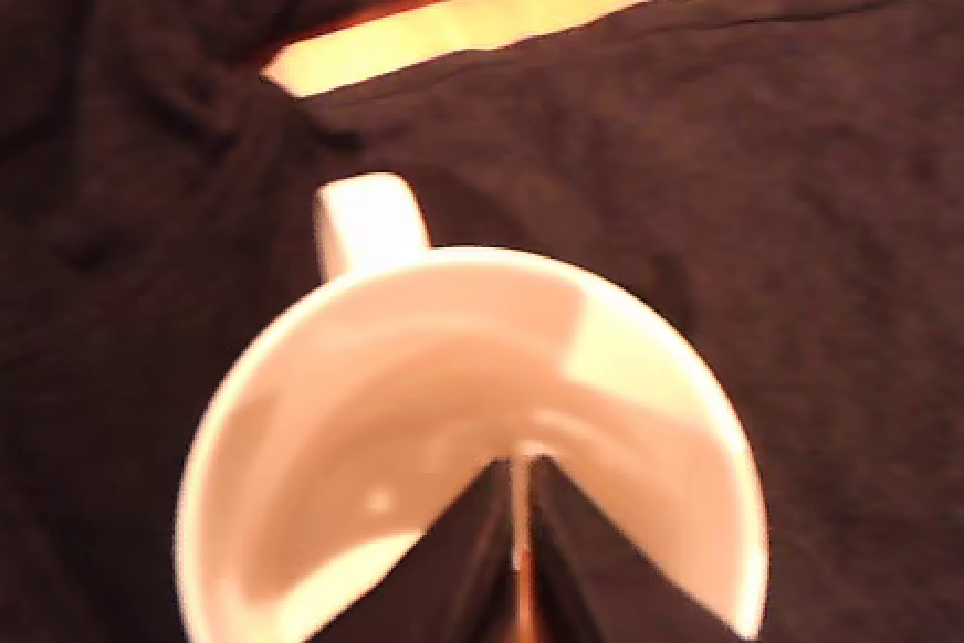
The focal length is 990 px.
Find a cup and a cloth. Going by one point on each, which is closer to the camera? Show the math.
Cup: pixel (405, 438), depth ~ 19.4 cm
Cloth: pixel (870, 241), depth ~ 25.3 cm
Comparison: 19.4 < 25.3
Closer: cup
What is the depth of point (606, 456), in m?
0.17
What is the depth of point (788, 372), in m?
0.24
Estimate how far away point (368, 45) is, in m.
0.26
